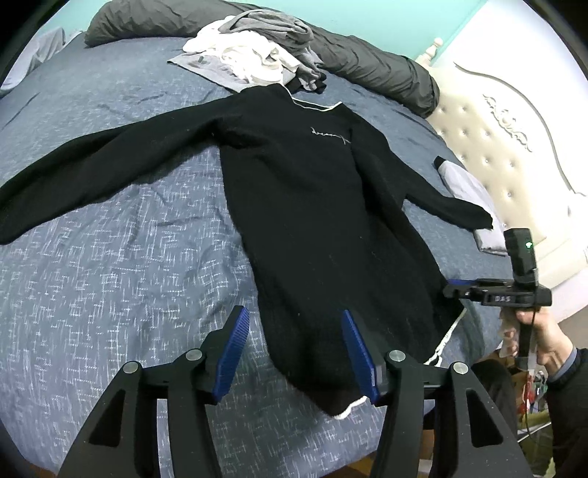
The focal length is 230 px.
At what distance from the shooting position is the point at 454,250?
1.454 feet

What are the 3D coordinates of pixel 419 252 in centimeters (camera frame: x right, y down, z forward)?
(19.0, 0.2, 31.1)

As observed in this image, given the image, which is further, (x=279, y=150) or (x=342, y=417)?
(x=279, y=150)

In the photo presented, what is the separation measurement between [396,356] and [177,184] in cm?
28.4

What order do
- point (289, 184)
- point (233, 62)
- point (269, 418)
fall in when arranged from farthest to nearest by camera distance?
point (233, 62), point (289, 184), point (269, 418)

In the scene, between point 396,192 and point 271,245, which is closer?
point 271,245

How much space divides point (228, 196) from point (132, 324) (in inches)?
7.22

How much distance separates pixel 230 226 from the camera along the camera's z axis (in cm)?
25.5

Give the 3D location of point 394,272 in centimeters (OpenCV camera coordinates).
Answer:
(13.7, 3.0, 29.1)

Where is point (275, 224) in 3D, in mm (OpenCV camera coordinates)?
(-22, -30, 256)

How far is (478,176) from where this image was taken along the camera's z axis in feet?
2.539

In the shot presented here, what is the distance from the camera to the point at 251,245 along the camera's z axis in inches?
9.32

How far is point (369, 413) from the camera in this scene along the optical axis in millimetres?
194

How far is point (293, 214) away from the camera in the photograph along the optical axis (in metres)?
0.276

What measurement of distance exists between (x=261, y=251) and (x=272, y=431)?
0.180 meters

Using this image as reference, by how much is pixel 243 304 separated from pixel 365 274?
0.521ft

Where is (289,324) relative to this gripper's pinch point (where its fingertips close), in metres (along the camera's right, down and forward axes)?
(-0.006, 0.035, 0.077)

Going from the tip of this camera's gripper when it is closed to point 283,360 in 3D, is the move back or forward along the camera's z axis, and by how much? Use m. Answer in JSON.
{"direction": "forward", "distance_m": 0.062}

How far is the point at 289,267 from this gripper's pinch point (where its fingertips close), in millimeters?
108

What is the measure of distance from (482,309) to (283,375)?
0.471m

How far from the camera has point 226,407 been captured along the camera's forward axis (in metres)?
0.151

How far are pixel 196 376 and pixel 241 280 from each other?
154 millimetres

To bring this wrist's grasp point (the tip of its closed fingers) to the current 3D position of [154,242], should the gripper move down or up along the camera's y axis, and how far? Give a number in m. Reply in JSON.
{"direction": "up", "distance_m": 0.044}

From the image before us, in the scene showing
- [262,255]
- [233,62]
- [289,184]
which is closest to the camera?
[262,255]

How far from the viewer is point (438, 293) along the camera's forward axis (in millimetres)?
285

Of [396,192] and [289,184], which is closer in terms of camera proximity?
[289,184]

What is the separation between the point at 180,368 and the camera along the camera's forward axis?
6.4cm
